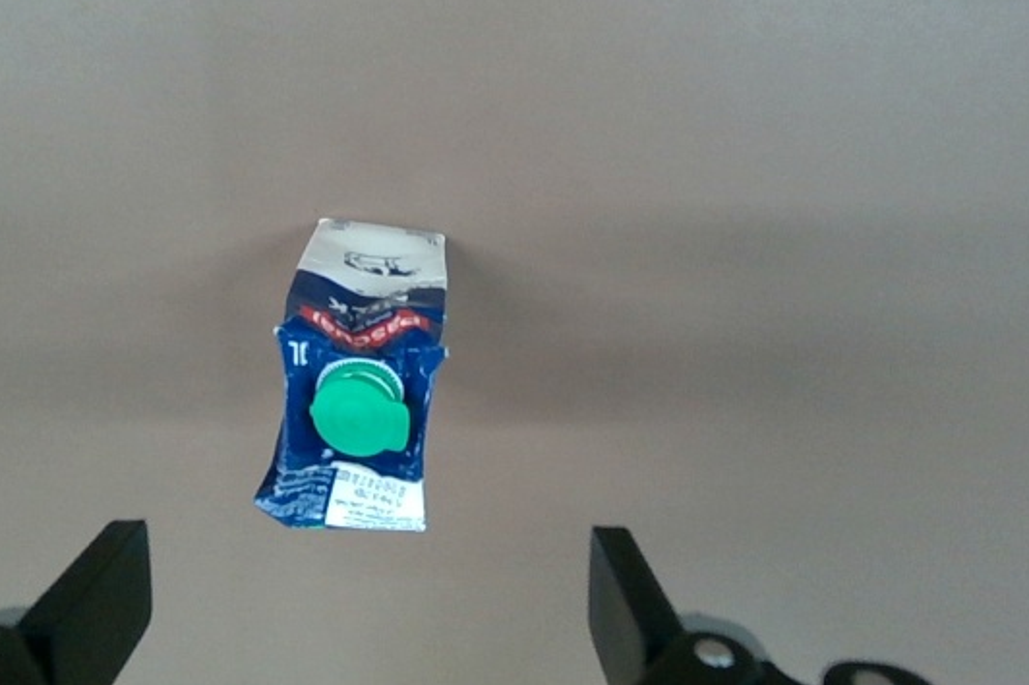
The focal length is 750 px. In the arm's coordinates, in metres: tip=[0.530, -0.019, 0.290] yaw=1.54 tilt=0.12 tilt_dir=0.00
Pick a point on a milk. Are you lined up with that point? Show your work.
Milk: at (354, 387)
Where the gripper would land: (391, 369)
Gap right in the image: about -0.012 m
Gap up in the image: about -0.003 m
Image right, in the arm's axes = (cos(yaw), sin(yaw)) = (cos(1.54), sin(1.54)) = (0.031, 1.000)
Image up, in the arm's axes = (-sin(yaw), cos(yaw)) = (-1.000, 0.031)
Move = gap right * image right + gap up * image up = -0.012 * (0.031, 1.000) + (-0.003) * (-1.000, 0.031) = (0.003, -0.012) m
Goal = tip + move = (0.530, -0.019) + (0.003, -0.012) = (0.533, -0.031) m
Length of the move = sqrt(0.003^2 + (-0.012)^2) = 0.012 m
Lined up (within 0.02 m)? 0.012 < 0.02, so yes
